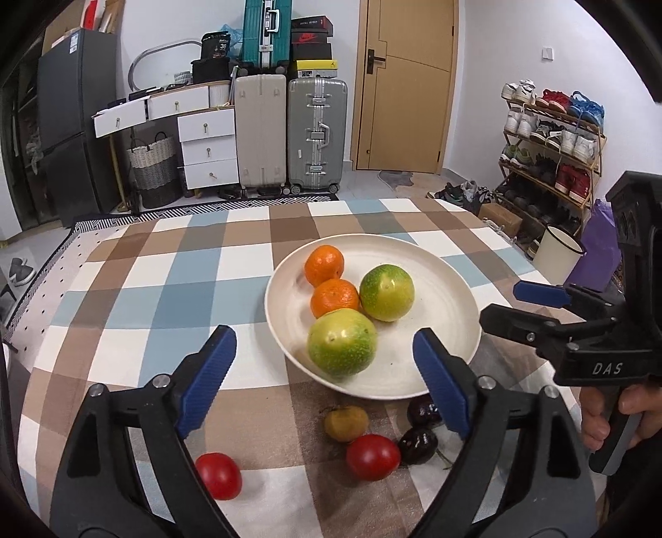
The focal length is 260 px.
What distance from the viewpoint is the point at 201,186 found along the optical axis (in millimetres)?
1408

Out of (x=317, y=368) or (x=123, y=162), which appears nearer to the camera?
(x=317, y=368)

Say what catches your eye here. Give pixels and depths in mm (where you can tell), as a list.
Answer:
- fridge (70, 144)
- brownish fruit (346, 422): 130 mm
- door (408, 82): 1643 mm
- striped rug (232, 204)
- cream plate (439, 285): 255 mm
- shoe rack (550, 136)

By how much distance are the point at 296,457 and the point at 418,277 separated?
21.7 cm

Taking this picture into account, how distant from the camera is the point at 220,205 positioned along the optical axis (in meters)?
1.413

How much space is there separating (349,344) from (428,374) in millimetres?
69

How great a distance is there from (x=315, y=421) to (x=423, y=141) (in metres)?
2.375

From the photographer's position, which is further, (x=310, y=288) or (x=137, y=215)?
(x=137, y=215)

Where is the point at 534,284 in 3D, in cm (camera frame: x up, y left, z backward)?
(-2.2, -19.0, -17.1)

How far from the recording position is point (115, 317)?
19.9 centimetres

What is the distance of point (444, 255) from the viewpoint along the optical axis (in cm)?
31.6

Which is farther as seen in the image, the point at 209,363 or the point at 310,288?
the point at 310,288

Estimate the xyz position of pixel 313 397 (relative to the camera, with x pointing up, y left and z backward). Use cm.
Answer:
(-10.0, 0.8, -16.5)

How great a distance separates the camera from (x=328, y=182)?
1543 millimetres

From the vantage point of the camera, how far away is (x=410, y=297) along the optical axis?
197mm

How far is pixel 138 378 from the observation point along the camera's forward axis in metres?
0.155

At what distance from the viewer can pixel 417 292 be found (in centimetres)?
25.2

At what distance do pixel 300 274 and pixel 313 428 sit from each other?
15.1 cm
